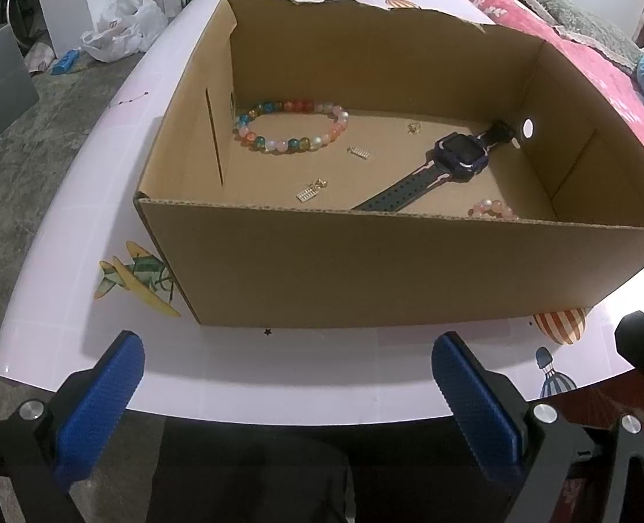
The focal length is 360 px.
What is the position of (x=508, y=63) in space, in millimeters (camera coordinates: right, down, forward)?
(181, -180, 265)

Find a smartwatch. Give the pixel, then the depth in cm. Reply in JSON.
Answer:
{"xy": [458, 149], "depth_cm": 27.5}

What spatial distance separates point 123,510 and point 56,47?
75.43 inches

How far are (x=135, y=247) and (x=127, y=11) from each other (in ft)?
5.674

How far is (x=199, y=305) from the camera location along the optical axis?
0.173 metres

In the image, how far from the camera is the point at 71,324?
0.606 feet

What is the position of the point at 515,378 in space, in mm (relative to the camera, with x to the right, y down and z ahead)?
(125, 75, 197)

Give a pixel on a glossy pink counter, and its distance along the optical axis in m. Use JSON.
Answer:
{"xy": [62, 313], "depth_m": 0.188}

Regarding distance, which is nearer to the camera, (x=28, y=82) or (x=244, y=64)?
(x=244, y=64)

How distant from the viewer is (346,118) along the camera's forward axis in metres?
0.296

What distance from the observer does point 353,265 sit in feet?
0.466

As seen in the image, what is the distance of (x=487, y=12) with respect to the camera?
0.545 m

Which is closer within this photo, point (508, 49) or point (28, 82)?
point (508, 49)

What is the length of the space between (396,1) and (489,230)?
62.8 centimetres

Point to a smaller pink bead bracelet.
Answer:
[492, 210]

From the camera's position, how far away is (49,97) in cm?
105.4

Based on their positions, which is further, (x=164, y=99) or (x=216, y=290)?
(x=164, y=99)

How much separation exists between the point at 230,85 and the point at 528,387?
0.317 meters

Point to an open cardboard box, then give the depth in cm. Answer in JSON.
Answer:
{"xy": [400, 272], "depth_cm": 14.9}

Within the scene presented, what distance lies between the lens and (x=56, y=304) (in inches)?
7.46

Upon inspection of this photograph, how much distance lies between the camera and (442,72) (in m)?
0.278
